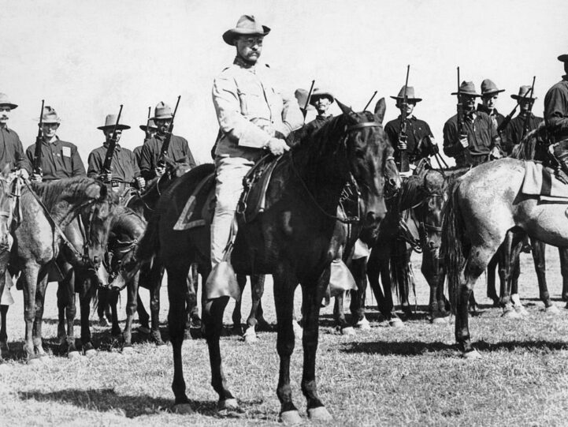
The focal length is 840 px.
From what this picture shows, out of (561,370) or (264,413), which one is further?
(561,370)

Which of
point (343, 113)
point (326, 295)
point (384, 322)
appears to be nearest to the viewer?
point (343, 113)

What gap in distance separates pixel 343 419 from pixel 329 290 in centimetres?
127

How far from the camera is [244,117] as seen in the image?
8.07m

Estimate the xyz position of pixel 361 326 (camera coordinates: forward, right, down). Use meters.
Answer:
(13.96, 1.28, 1.86)

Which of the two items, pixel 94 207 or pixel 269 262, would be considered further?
pixel 94 207

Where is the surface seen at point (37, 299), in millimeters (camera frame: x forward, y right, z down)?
(12035, -3517, 1225)

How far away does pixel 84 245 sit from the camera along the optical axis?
1222 cm

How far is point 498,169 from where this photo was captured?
35.4ft

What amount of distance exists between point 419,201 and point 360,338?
130 inches

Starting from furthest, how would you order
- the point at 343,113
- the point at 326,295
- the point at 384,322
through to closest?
1. the point at 384,322
2. the point at 326,295
3. the point at 343,113

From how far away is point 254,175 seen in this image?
784 cm

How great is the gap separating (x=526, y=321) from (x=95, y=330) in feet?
24.8

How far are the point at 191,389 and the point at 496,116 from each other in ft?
36.5

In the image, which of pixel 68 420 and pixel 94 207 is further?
pixel 94 207

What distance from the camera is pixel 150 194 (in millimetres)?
15643

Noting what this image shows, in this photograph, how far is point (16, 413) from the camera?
26.6 feet

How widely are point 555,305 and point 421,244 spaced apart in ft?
10.2

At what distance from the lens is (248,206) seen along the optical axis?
7.64 meters

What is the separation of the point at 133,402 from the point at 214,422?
1399 millimetres

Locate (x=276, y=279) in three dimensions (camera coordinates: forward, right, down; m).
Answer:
(7.35, -0.06, 0.58)

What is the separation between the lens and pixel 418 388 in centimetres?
856

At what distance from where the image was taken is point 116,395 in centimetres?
890
